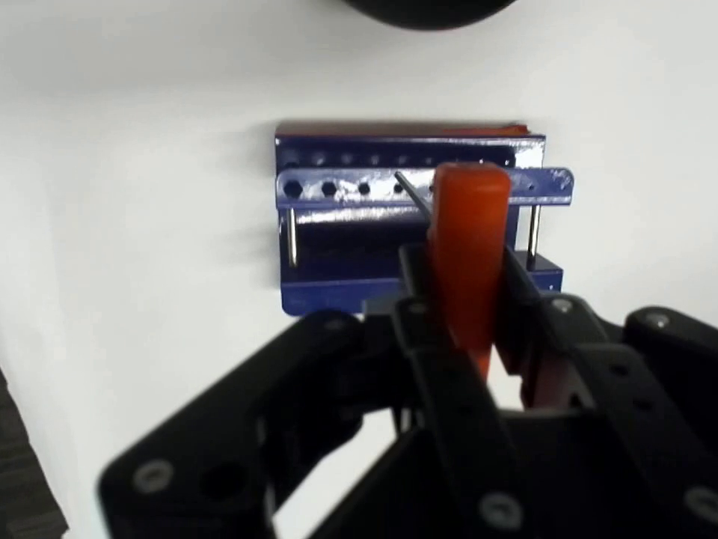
- Compute the norm of the vector from the surface at [82, 440] to the surface at [2, 419]. Answer in mm. Use a full sentence.
- Measured point to point, the surface at [82, 440] and the surface at [2, 419] are 1078 mm apart.
- Give the depth of the surface at [82, 440] relative to the camera. Answer in mm. Use a full sentence.
- Relative to the camera, the surface at [82, 440] sits at a depth of 473 mm.
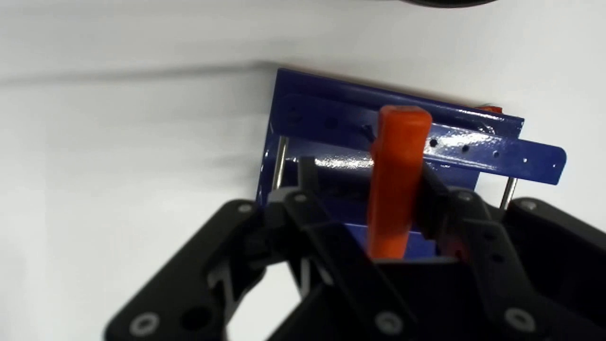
- Compute the norm of the vector from the surface at [189, 49] to the surface at [29, 90]. Answer in mm. Use a full sentence.
- Measured point to point, the surface at [189, 49] and the surface at [29, 90] are 133 mm apart.
- Give the depth of the surface at [530, 183] relative to the camera. Answer in mm. Use a full sentence.
- Relative to the camera, the surface at [530, 183] sits at a depth of 333 mm.
